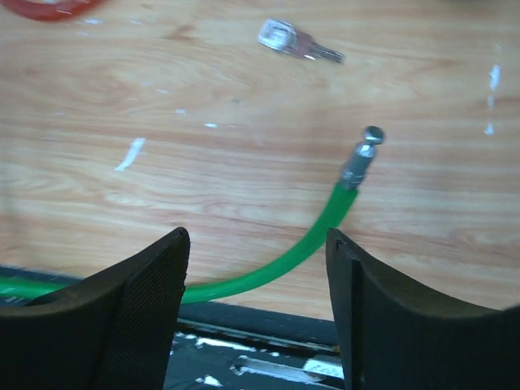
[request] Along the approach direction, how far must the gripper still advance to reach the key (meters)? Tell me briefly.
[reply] Along the tool axis, the key sits beyond the tool tip by 0.15m.
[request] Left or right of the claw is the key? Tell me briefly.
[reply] The key lies to the gripper's right.
